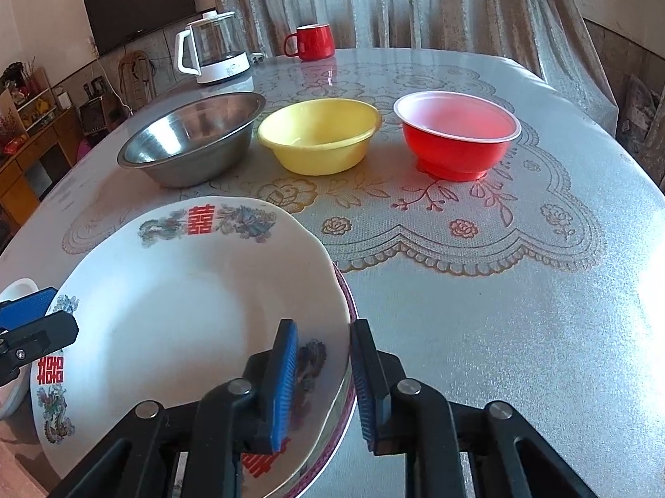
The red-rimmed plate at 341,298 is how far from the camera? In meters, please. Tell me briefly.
Roughly 0.134 meters.

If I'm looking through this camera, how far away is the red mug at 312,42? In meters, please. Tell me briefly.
I'd say 0.596 meters.

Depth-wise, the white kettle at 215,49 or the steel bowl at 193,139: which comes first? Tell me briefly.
The steel bowl is the nearer one.

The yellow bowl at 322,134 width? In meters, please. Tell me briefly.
I'd say 0.098 meters.

